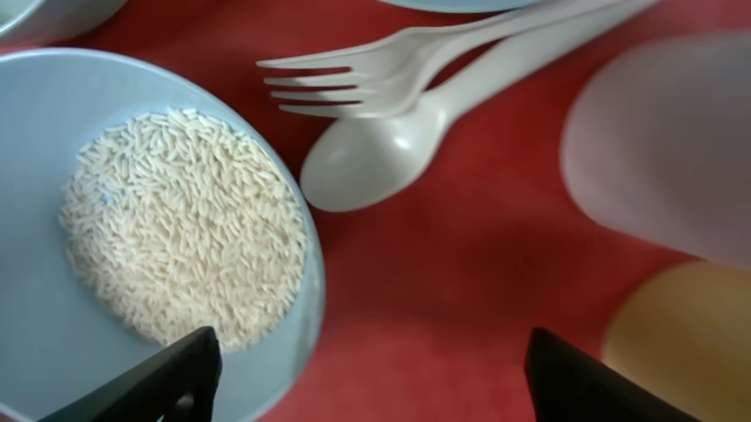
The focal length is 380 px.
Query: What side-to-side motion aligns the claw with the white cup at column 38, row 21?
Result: 0.084 m to the left.
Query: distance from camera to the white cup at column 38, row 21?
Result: Around 0.095 m.
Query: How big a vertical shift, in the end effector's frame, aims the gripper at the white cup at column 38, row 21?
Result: 0.073 m up.
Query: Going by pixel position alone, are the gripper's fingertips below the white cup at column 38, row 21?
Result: Yes.
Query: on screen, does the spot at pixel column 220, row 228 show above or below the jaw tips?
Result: Above.
